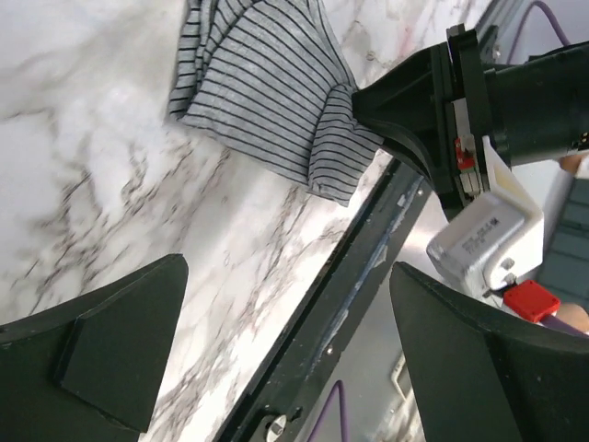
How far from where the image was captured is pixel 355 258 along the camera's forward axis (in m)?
0.408

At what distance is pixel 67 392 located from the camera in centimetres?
7.4

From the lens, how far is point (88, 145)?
0.158m

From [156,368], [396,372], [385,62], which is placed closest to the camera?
[156,368]

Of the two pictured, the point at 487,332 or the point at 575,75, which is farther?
the point at 575,75

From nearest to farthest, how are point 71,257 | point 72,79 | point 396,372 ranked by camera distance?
1. point 72,79
2. point 71,257
3. point 396,372

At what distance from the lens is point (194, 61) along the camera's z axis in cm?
18.4

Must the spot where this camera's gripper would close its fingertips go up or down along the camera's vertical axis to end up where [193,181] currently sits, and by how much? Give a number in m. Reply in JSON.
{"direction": "up", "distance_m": 0.044}

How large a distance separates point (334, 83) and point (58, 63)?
0.176 meters

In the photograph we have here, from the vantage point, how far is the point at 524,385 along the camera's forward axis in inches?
2.39

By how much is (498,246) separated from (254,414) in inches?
11.12

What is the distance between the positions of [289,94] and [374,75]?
125 mm

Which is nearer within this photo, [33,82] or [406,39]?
[33,82]

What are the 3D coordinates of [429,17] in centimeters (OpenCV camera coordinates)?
(13.7, -21.5, 37.0)

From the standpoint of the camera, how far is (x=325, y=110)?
258 mm

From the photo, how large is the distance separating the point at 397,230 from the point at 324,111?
0.831 ft

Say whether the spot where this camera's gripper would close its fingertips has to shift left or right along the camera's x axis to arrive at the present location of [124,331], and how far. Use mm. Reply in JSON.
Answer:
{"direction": "left", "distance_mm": 41}

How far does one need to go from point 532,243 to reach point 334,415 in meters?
0.420

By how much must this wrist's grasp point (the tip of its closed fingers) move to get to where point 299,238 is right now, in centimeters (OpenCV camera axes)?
(0.9, -0.7, 15.8)

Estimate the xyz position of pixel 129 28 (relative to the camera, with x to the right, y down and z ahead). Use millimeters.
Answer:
(-73, -86, 156)

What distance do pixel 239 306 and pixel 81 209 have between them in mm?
140

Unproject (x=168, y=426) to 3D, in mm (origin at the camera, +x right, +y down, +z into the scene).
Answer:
(-90, 142, 251)

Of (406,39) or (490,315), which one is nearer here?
(490,315)

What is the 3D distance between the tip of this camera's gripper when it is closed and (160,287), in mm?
48

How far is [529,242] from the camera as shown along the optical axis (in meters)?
0.158

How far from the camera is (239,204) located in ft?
0.788

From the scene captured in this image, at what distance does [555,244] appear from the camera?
7.238ft
